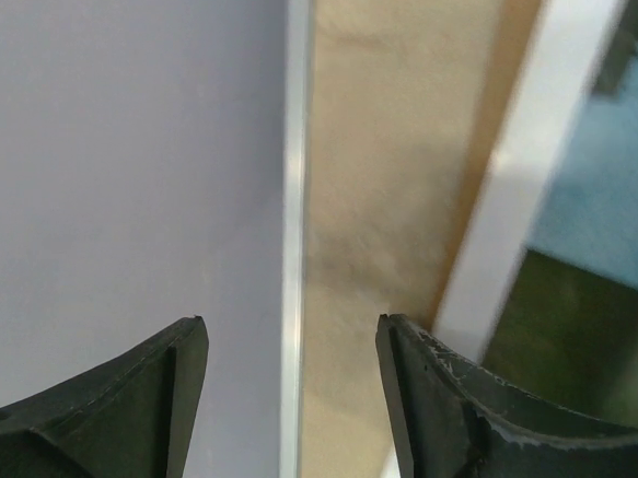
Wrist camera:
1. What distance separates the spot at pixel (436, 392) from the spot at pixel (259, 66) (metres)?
0.122 metres
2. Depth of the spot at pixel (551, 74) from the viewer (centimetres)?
10.9 centimetres
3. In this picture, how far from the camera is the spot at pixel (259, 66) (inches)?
6.4 inches
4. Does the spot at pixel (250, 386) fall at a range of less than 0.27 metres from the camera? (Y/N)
Y
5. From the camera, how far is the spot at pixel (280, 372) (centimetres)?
19.2 centimetres
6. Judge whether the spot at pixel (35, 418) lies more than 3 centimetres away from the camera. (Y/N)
Y
